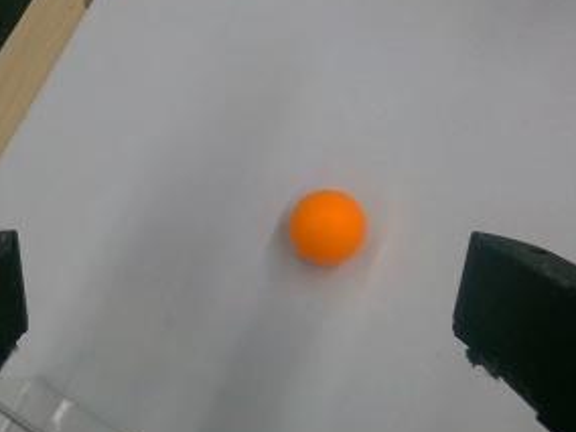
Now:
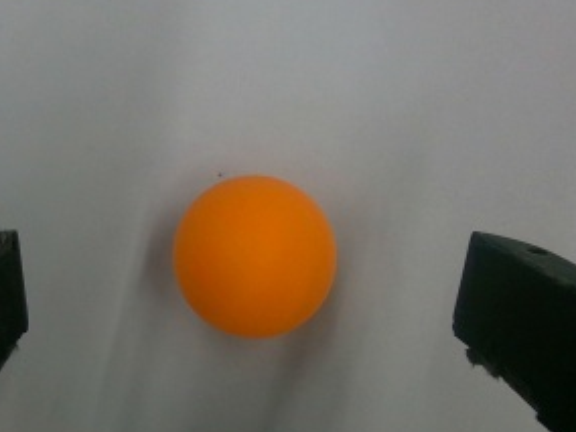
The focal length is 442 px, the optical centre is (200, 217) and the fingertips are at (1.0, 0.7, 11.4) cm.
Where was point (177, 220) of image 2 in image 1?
[290, 216]
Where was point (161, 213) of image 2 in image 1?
[282, 212]
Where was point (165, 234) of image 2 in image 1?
[283, 222]
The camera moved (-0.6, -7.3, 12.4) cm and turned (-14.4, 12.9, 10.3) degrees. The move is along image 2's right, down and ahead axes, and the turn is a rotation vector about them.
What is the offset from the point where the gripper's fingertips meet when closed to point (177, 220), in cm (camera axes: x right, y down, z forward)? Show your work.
In image 1: (290, 216)
Lens distortion: small
With the camera's turn undone = (290, 216) rotated by (14.4, -12.9, -10.3) degrees = (179, 96)
Disparity in y = 96 − 220 = -124 px
Pixels from centre = 96 − 217 = -121 px
Depth = (focal length × move down − pixels from centre × move ahead) ÷ disparity = (442 × (-7.3) − (-121) × 12.4) ÷ (-124) = (-3226.6 − (-1500.4)) ÷ (-124) = -1726.2 ÷ (-124) = 13.9 cm
Right of the camera = (x − centre x) × depth ÷ focal length = (177 − 200) × 13.9 ÷ 442 = -0.7 cm
Down from the camera = (y − centre y) × depth ÷ focal length = (220 − 217) × 13.9 ÷ 442 = 0.1 cm
From the fingertips = (right, down, depth) − fingertips = (-0.7, 0.1, 13.9) − (1.0, 0.7, 11.4) = (-1.7, -0.6, 2.5) cm
Would closing now pinch that exact spot? no
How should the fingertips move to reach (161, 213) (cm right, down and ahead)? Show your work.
In image 1: (282, 212)
Lens distortion: small
With the camera's turn undone = (282, 212) rotated by (14.4, -12.9, -10.3) degrees = (170, 93)
Disparity in y = 93 − 213 = -120 px
Pixels from centre = 93 − 217 = -124 px
Depth = (focal length × move down − pixels from centre × move ahead) ÷ disparity = (442 × (-7.3) − (-124) × 12.4) ÷ (-120) = (-3226.6 − (-1537.6)) ÷ (-120) = -1689 ÷ (-120) = 14.1 cm
Right of the camera = (x − centre x) × depth ÷ focal length = (161 − 200) × 14.1 ÷ 442 = -1.2 cm
Down from the camera = (y − centre y) × depth ÷ focal length = (213 − 217) × 14.1 ÷ 442 = -0.1 cm
From the fingertips = (right, down, depth) − fingertips = (-1.2, -0.1, 14.1) − (1.0, 0.7, 11.4) = (-2.2, -0.8, 2.7) cm
Would closing now pinch that exact spot? no
